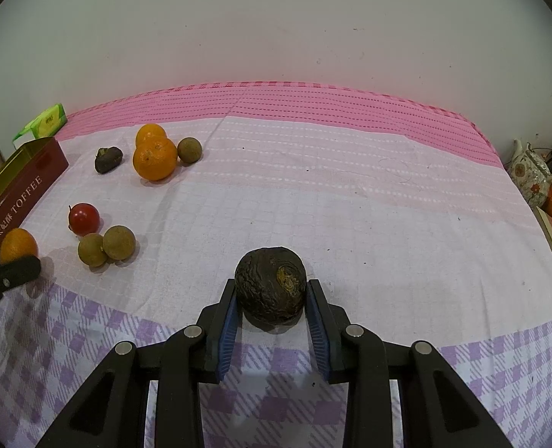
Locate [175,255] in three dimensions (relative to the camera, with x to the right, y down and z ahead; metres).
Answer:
(-0.065, 0.020, 0.141)

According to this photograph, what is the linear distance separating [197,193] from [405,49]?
1.364ft

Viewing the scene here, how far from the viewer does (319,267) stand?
13.7 centimetres

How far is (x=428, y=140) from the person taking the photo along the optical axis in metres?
0.257

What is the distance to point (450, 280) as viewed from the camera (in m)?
0.128

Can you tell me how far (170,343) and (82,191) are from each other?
0.722ft

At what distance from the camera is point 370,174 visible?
0.198m

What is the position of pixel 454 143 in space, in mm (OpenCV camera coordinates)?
(269, -122, 262)

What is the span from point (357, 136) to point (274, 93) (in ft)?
0.521

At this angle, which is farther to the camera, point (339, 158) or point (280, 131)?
point (280, 131)

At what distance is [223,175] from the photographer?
19.4 centimetres

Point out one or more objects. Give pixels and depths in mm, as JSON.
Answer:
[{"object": "dark fruit", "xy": [270, 288], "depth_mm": 101}]

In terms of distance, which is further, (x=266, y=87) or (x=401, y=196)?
(x=266, y=87)

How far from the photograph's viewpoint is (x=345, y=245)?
148 mm

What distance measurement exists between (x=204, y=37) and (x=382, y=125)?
33.5 cm

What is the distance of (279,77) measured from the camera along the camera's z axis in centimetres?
35.9

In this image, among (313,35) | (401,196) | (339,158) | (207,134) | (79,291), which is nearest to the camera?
(79,291)

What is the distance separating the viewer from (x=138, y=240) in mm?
148
